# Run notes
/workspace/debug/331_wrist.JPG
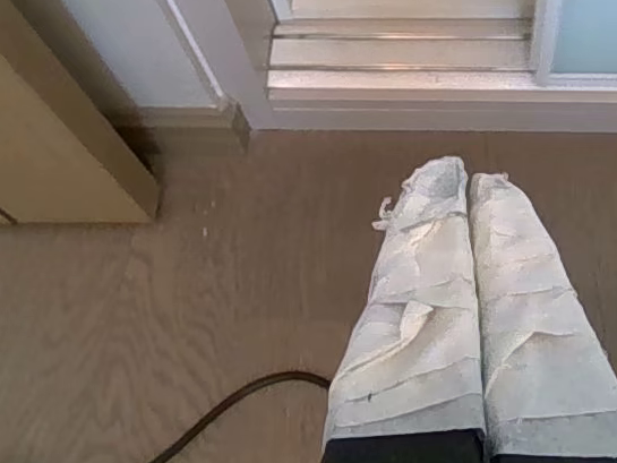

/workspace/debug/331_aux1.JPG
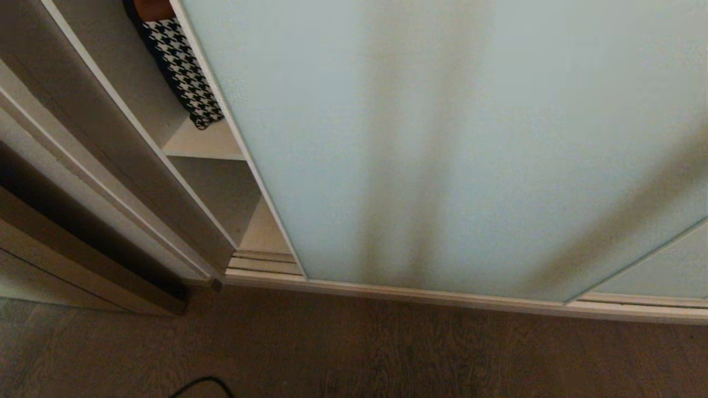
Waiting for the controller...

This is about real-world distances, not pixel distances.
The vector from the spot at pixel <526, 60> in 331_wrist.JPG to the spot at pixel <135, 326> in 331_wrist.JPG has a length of 49.6cm.
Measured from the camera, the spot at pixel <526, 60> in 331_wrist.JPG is 76.3cm away.
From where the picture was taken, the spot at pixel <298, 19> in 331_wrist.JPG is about 83.4cm away.
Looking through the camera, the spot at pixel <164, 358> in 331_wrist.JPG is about 76.7cm away.
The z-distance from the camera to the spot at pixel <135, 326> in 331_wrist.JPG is 78.7cm.
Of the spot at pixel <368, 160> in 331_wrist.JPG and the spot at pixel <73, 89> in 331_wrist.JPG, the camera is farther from the spot at pixel <368, 160> in 331_wrist.JPG.
